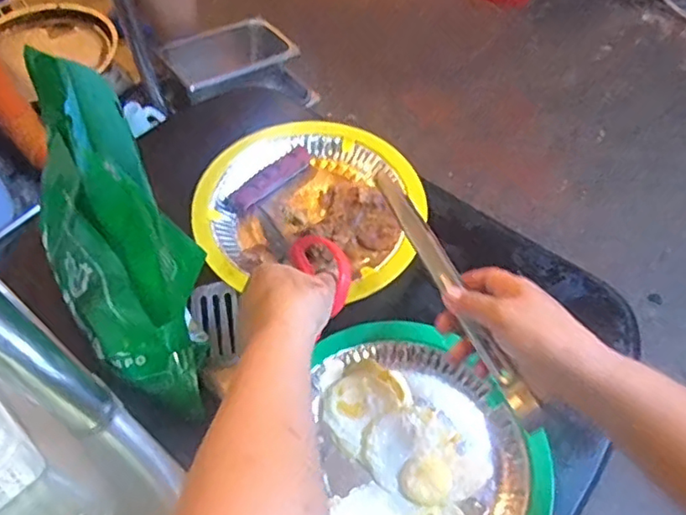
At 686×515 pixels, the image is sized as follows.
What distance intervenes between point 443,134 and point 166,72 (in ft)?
2.39

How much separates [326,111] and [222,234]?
108.7 cm

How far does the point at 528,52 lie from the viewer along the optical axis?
1733mm

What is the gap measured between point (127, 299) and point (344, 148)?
1.170 feet

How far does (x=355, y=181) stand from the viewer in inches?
27.58

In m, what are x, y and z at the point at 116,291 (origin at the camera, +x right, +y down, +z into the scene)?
(-0.178, 0.027, 0.466)

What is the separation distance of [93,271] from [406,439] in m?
0.31

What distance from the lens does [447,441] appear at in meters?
0.55

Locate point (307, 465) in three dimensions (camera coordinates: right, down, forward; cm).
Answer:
(-1.8, 10.5, 29.9)

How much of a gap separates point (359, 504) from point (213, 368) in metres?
0.19

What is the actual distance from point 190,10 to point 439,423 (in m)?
1.25

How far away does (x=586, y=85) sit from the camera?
171.8cm

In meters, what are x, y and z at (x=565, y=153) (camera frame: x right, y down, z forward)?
(0.588, -0.273, 1.568)

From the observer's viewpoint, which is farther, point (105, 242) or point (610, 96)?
point (610, 96)

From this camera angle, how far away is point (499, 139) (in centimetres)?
157.7

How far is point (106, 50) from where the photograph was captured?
62.02 inches

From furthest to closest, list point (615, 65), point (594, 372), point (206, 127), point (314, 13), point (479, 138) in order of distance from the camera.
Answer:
point (314, 13) > point (615, 65) > point (479, 138) > point (206, 127) > point (594, 372)

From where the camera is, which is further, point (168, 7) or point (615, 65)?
point (615, 65)

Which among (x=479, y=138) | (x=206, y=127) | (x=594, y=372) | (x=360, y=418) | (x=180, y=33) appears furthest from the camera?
(x=479, y=138)

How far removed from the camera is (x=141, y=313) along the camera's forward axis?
447mm

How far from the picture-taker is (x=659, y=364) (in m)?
1.35

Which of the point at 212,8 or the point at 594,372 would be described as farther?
the point at 212,8

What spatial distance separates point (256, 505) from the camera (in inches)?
10.41
